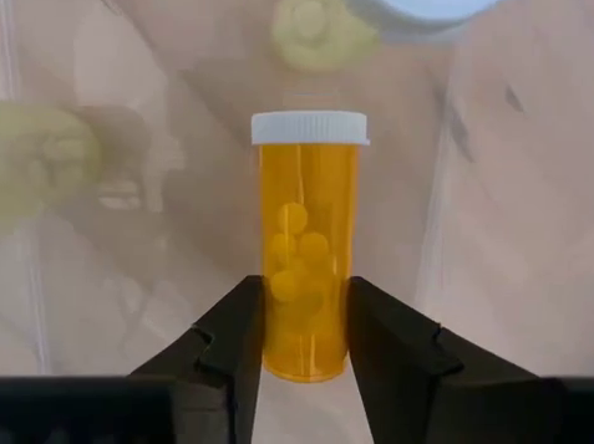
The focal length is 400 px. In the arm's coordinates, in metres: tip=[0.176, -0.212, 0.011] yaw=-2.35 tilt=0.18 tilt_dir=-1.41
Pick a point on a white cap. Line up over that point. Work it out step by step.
White cap: pixel (309, 126)
Where the gripper would land: (308, 290)
Error right in the image: about -0.004 m
Error up in the image: about 0.042 m
Image right, in the arm's axes = (cos(yaw), sin(yaw)) = (cos(-2.35), sin(-2.35)) = (-0.703, -0.711)
Image up, in the arm's axes = (-sin(yaw), cos(yaw)) = (0.711, -0.703)
Move = error right * image right + error up * image up = -0.004 * (-0.703, -0.711) + 0.042 * (0.711, -0.703) = (0.033, -0.027) m
New position = tip + move = (0.176, -0.212) + (0.033, -0.027) = (0.209, -0.239) m
Length of the move = sqrt(0.033^2 + (-0.027)^2) = 0.043 m
Lined up already (within 0.02 m)? 0.043 >= 0.02, so no
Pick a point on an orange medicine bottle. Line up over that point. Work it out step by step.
Orange medicine bottle: pixel (306, 246)
Where the gripper would land: (308, 290)
Error right in the image: about -0.003 m
Error up in the image: about 0.016 m
Image right, in the arm's axes = (cos(yaw), sin(yaw)) = (cos(-2.35), sin(-2.35)) = (-0.703, -0.711)
Image up, in the arm's axes = (-sin(yaw), cos(yaw)) = (0.711, -0.703)
Move = error right * image right + error up * image up = -0.003 * (-0.703, -0.711) + 0.016 * (0.711, -0.703) = (0.013, -0.009) m
New position = tip + move = (0.176, -0.212) + (0.013, -0.009) = (0.189, -0.221) m
Length of the move = sqrt(0.013^2 + (-0.009)^2) = 0.016 m
Lined up already (within 0.02 m)? 0.016 < 0.02, so yes
